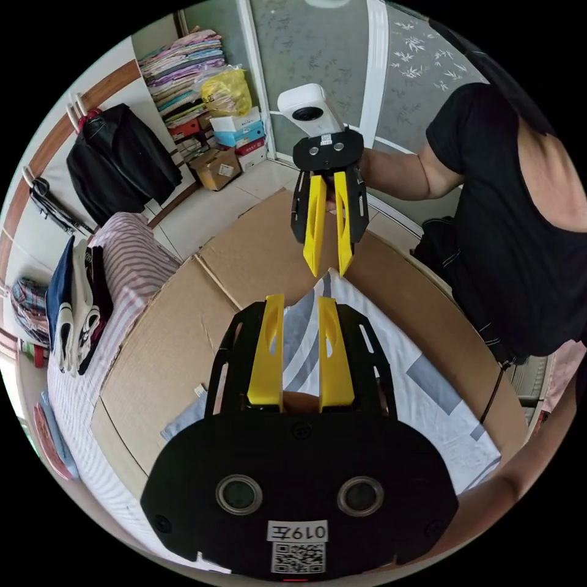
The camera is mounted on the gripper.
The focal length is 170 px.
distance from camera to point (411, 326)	26.2 centimetres
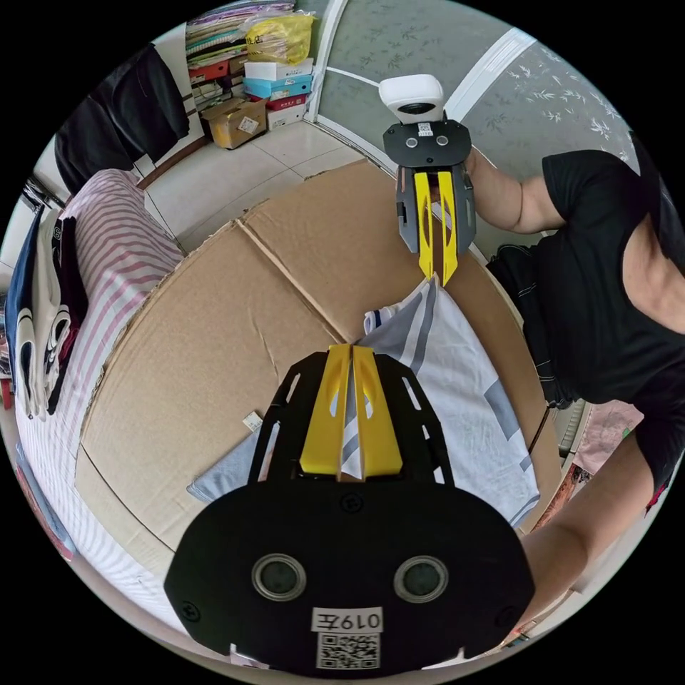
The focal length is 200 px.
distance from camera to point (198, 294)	21.4 centimetres
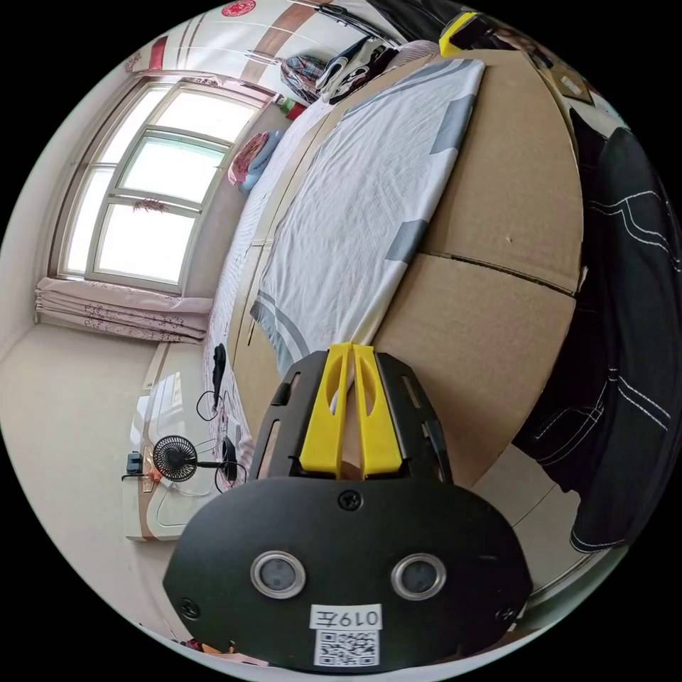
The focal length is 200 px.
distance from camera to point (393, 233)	20.0 centimetres
